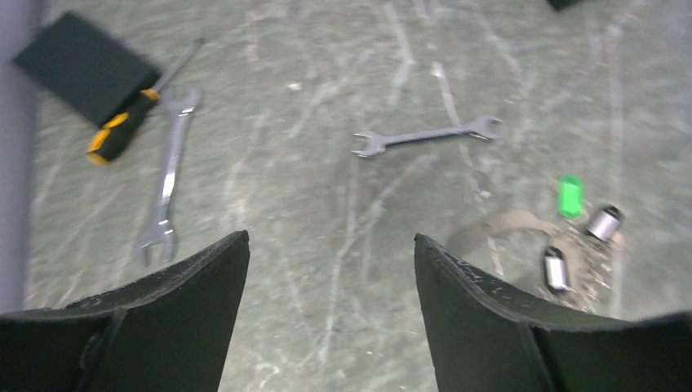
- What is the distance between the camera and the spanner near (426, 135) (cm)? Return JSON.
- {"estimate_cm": 40.8}
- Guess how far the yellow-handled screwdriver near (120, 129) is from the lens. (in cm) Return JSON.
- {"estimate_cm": 40.2}
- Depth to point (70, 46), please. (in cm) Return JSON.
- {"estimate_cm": 43.4}
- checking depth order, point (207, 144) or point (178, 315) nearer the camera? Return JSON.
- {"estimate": "point (178, 315)"}
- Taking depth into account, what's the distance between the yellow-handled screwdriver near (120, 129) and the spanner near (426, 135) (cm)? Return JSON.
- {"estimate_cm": 35.3}
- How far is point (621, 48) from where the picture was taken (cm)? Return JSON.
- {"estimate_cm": 43.3}
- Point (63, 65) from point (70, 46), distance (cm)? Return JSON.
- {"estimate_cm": 2.9}
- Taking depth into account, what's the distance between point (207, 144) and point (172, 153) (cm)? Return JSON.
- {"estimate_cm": 4.1}
